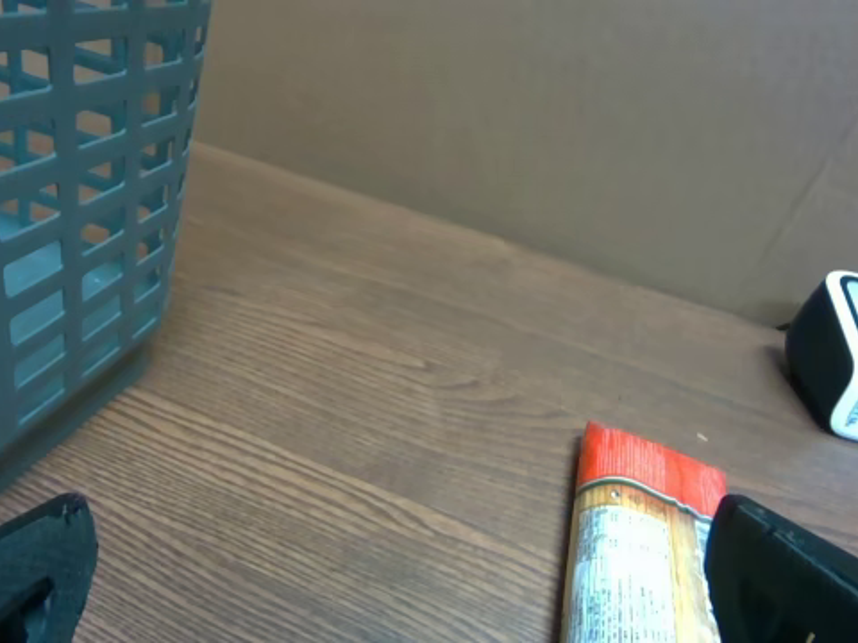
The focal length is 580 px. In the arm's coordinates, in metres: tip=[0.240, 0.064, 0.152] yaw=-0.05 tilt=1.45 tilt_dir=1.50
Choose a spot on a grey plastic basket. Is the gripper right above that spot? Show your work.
Grey plastic basket: pixel (6, 106)
Spot straight below the gripper: below the image
Gap right in the image ≈ -0.120 m
Gap up in the image ≈ 0.115 m
Image right, in the arm's axes = (cos(yaw), sin(yaw)) = (cos(-0.05), sin(-0.05)) = (0.999, -0.050)
Image up, in the arm's axes = (-sin(yaw), cos(yaw)) = (0.050, 0.999)
Move = gap right × image right + gap up × image up = -0.120 × (0.999, -0.050) + 0.115 × (0.050, 0.999) = (-0.114, 0.121) m
Goal = tip + move = (0.240, 0.064) + (-0.114, 0.121) = (0.126, 0.185) m
Length of the move = √((-0.114)² + 0.121²) = 0.166 m
Lined up (within 0.02 m)? 0.166 ≥ 0.02, so no
